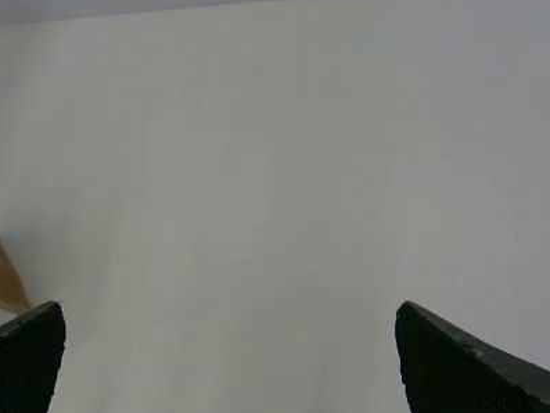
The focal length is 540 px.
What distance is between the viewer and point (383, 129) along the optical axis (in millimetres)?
551

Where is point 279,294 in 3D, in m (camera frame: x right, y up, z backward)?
(0.003, -0.078, -0.477)

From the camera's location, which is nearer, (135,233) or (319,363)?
(319,363)

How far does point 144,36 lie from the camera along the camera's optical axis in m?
0.71

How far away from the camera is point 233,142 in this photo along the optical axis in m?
0.58

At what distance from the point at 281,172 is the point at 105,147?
217 millimetres

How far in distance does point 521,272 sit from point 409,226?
0.10m

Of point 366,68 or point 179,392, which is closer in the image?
point 179,392

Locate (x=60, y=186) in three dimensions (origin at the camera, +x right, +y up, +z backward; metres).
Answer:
(-0.244, 0.023, -0.603)

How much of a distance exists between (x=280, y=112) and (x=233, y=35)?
149mm

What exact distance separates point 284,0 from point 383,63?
0.17 metres

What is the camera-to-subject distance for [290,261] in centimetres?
49.3

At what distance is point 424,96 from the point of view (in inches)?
22.15

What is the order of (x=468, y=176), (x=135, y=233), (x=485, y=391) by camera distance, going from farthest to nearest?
1. (x=135, y=233)
2. (x=468, y=176)
3. (x=485, y=391)

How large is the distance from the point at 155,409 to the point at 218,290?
0.383ft

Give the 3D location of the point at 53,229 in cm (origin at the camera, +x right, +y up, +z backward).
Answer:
(-24.0, -2.5, -57.2)

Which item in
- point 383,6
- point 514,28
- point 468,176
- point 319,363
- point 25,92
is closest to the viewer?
point 319,363

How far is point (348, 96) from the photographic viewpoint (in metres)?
0.58

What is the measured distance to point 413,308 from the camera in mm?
138

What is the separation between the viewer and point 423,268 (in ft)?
1.52

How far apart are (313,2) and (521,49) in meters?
0.24

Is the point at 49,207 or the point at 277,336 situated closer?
the point at 277,336

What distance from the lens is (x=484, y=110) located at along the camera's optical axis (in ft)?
1.77
